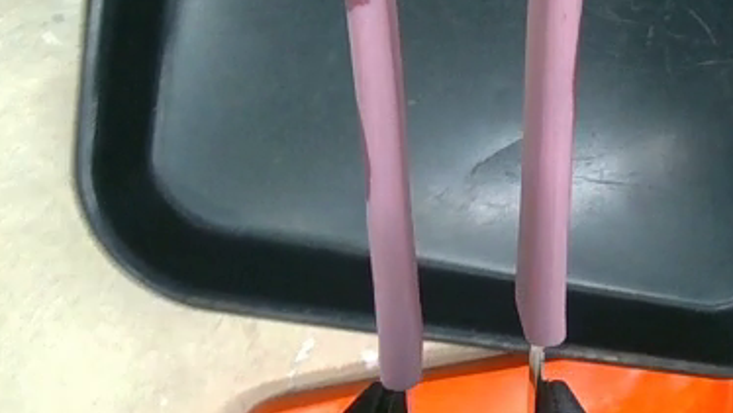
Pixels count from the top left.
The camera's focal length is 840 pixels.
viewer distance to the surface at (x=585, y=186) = 10 in.
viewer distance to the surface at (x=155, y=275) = 10 in.
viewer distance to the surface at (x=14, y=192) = 10 in.
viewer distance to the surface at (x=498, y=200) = 10 in.
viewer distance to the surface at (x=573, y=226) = 11 in.
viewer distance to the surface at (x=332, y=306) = 10 in.
